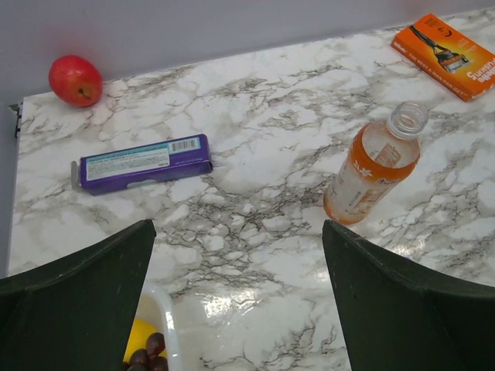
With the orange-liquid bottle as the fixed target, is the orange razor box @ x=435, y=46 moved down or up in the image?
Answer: Down.
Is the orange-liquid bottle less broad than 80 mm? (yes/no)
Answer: Yes.
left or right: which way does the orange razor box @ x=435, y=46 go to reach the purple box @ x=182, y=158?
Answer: Left.
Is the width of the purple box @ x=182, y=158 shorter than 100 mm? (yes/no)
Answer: Yes.
